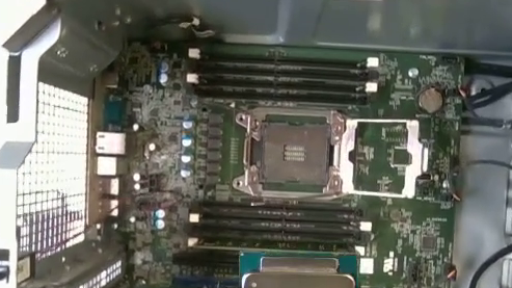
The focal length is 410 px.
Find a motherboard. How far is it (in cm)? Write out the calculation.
Pixel: (284, 151)
Endpoints: (127, 191), (453, 191)
Apparent size = 453 − 127 = 326 px
Physical size ≈ 28.1 cm
Distance = focal length × physical size ÷ apparent size = 410 × 28.1 ÷ 326 = 35.3 cm
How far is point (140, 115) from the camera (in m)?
0.35
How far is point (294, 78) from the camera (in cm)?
35.1
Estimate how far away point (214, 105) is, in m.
0.35
